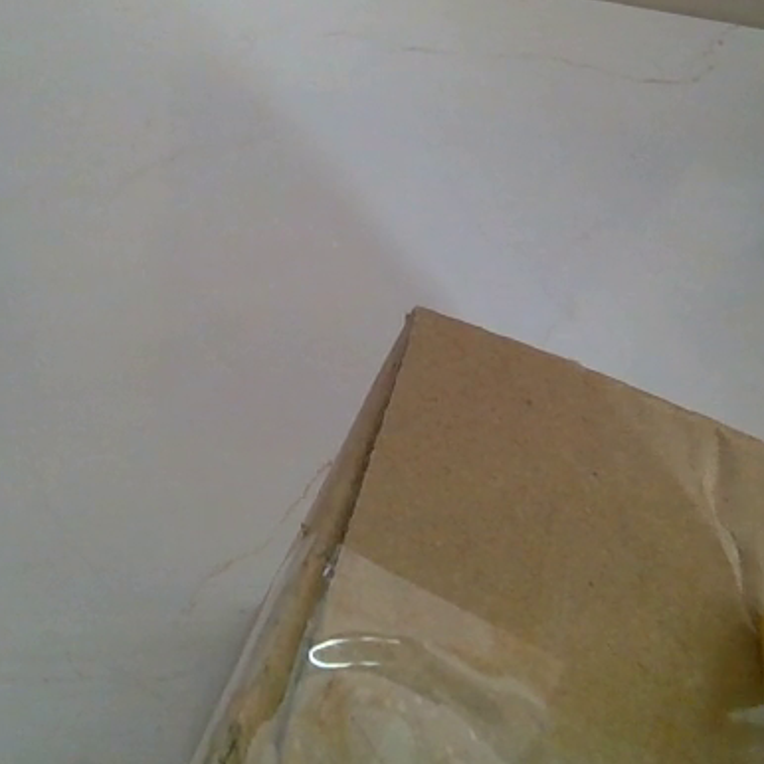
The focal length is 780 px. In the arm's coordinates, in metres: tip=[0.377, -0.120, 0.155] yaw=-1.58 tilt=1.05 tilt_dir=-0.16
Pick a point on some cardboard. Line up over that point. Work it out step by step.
Cardboard: pixel (539, 557)
Where the gripper would land: (362, 629)
Offset right in the image ≈ 0.021 m
Offset up in the image ≈ 0.008 m
Image right, in the arm's axes = (cos(yaw), sin(yaw)) = (cos(-1.58), sin(-1.58)) = (-0.009, -1.000)
Image up, in the arm's axes = (-sin(yaw), cos(yaw)) = (1.000, -0.009)
Move = offset right × image right + offset up × image up = 0.021 × (-0.009, -1.000) + 0.008 × (1.000, -0.009) = (0.008, -0.021) m
Goal = tip + move = (0.377, -0.120) + (0.008, -0.021) = (0.385, -0.141) m
Distance to move = √(0.008² + (-0.021)²) = 0.022 m
Lined up before moving (within 0.02 m)? 0.022 ≥ 0.02, so no
